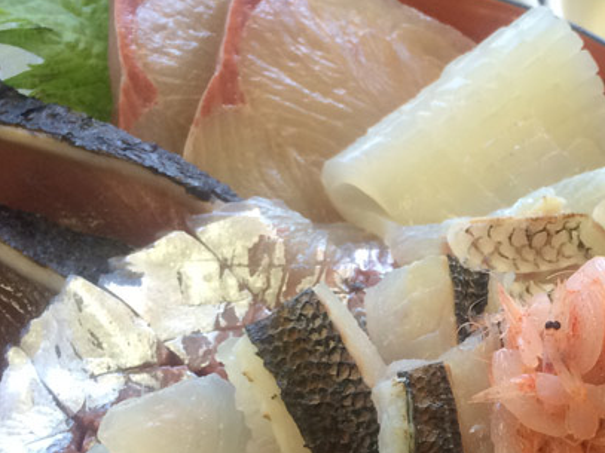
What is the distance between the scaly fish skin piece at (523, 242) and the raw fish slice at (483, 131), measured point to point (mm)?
34 mm
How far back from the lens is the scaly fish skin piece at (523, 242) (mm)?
227 mm
